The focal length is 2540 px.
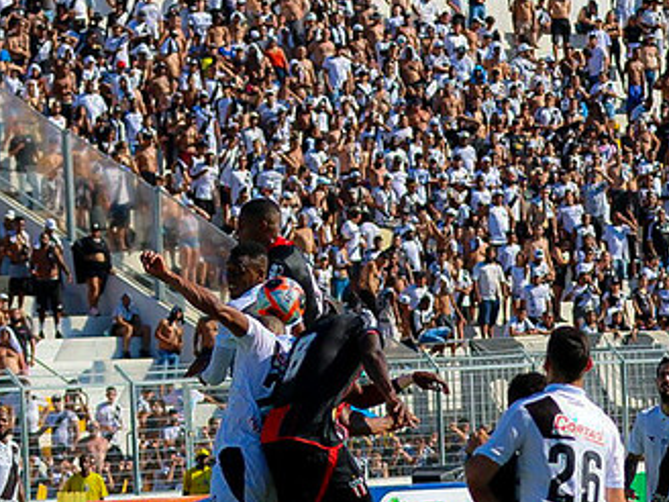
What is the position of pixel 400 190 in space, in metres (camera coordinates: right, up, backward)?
(1.24, 1.13, -47.68)

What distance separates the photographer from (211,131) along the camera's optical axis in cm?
4772

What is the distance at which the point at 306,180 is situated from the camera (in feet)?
153

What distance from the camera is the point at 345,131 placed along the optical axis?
49.0 metres

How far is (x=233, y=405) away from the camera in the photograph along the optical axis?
12944 millimetres

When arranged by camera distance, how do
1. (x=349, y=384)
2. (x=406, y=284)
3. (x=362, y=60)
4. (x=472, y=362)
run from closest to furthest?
(x=349, y=384)
(x=472, y=362)
(x=406, y=284)
(x=362, y=60)

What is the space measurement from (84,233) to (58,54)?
277 inches

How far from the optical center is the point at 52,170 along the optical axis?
42.6 meters

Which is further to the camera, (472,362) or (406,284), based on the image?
(406,284)

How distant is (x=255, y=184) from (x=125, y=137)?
8.63 feet

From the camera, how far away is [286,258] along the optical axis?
529 inches

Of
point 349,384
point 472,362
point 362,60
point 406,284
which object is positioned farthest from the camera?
point 362,60

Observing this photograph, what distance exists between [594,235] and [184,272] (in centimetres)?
996

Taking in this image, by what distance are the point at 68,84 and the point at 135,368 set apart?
9.56 m

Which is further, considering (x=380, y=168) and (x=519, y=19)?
(x=519, y=19)

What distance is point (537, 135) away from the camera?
52.1 meters

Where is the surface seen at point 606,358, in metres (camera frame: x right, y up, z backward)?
(4.09, -1.61, -37.98)

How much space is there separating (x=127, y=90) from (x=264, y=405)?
116 feet

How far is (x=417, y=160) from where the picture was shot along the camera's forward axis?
1937 inches

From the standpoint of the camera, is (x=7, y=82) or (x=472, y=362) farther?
(x=7, y=82)

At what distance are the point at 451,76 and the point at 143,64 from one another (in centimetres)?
728

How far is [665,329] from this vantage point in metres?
45.5

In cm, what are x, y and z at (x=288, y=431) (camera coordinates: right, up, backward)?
(-23, -91, -1286)
